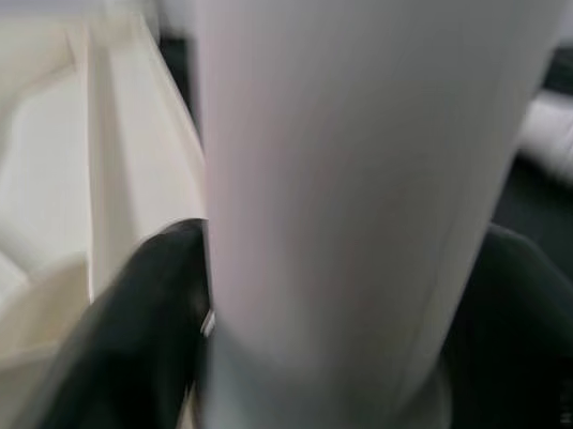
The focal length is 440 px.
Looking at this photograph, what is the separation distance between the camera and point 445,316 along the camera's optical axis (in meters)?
0.062

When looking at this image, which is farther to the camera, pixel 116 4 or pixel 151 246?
pixel 116 4

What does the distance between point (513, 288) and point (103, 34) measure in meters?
0.463

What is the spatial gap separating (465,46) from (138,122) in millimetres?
263

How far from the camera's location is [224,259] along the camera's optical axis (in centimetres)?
6.1

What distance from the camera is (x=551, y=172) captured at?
26.5 centimetres

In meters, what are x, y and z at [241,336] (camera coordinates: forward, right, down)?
(0.063, -0.007, 0.017)

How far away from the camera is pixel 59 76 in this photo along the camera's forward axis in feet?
1.209

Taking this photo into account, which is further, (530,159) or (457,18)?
(530,159)

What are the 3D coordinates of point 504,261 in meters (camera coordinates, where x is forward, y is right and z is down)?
(0.063, 0.032, 0.007)

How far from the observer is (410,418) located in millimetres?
68

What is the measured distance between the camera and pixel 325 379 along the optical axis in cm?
6.1

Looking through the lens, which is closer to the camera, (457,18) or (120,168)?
(457,18)

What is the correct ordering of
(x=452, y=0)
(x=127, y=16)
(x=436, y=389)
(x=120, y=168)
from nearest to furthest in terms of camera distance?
(x=452, y=0) → (x=436, y=389) → (x=120, y=168) → (x=127, y=16)

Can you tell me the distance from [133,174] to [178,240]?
17.5 cm

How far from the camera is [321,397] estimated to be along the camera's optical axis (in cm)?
6.3

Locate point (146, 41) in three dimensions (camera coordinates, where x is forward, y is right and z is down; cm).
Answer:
(41.8, -13.9, -17.1)

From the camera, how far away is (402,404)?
0.066 m

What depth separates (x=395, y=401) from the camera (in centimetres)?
6.5

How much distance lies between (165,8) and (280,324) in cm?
47.3

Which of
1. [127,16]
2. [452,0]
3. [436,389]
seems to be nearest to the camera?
[452,0]

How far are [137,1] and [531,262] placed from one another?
47.2cm
